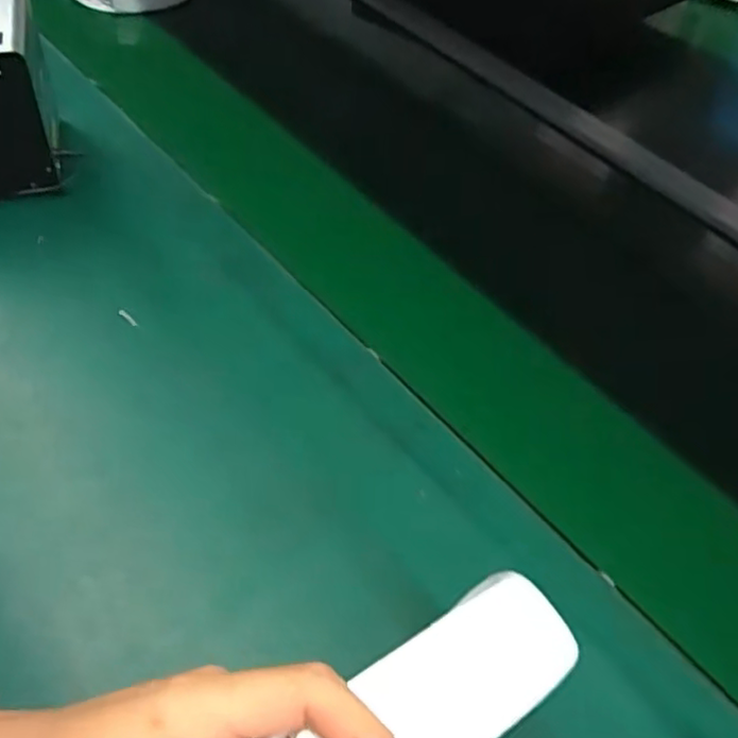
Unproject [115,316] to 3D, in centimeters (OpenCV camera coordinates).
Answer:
(-22.5, -4.5, 58.4)

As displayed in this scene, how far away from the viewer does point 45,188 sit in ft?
2.13

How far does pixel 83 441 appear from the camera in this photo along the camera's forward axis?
1.713 feet

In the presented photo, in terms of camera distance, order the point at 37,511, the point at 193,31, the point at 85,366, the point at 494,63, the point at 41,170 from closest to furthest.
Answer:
the point at 37,511
the point at 85,366
the point at 41,170
the point at 494,63
the point at 193,31

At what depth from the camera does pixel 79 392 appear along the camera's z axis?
21.32 inches

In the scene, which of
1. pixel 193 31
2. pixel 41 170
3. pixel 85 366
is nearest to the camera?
pixel 85 366

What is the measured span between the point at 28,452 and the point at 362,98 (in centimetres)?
98.8

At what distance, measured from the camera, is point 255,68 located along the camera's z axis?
4.142 feet

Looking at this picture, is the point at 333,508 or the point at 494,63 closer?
the point at 333,508

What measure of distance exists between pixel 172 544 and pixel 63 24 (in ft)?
2.67

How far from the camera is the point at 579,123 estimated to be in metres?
0.90

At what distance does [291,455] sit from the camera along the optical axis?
1.760 feet

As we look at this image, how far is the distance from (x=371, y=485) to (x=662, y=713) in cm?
23.5

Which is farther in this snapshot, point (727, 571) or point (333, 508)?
point (727, 571)

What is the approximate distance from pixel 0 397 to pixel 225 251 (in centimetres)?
24.2

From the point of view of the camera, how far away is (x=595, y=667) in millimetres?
475

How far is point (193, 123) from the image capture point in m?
0.89

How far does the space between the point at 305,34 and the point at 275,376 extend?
2.859 feet

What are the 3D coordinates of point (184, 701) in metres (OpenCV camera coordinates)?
(-0.064, 0.114, 0.224)

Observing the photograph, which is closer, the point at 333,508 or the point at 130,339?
the point at 333,508

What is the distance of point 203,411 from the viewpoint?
0.55 m

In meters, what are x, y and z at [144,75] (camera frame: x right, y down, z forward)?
(-0.306, -0.394, 0.912)

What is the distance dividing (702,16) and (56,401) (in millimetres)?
1026
